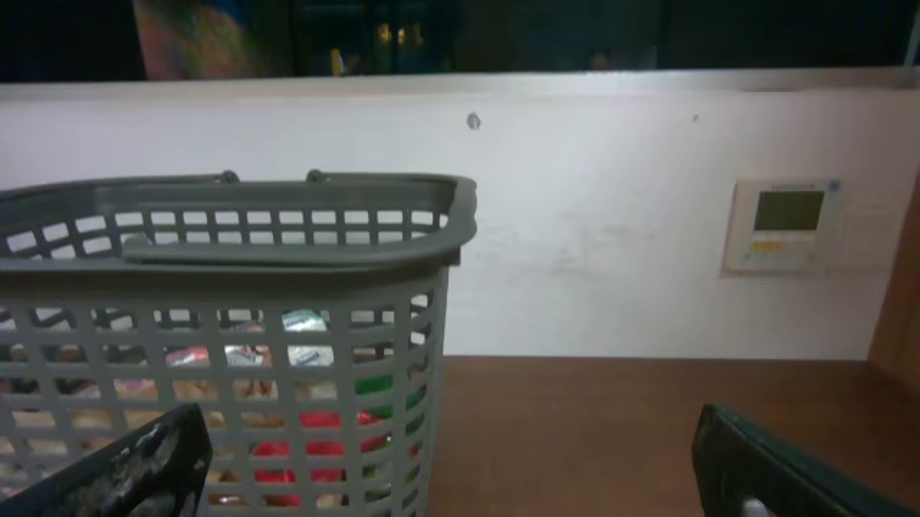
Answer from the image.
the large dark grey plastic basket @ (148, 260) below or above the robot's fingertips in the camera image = above
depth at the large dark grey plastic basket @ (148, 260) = 0.230 m
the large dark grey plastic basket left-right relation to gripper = left
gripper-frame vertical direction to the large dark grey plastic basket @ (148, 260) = down
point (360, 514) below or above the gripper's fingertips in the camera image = below
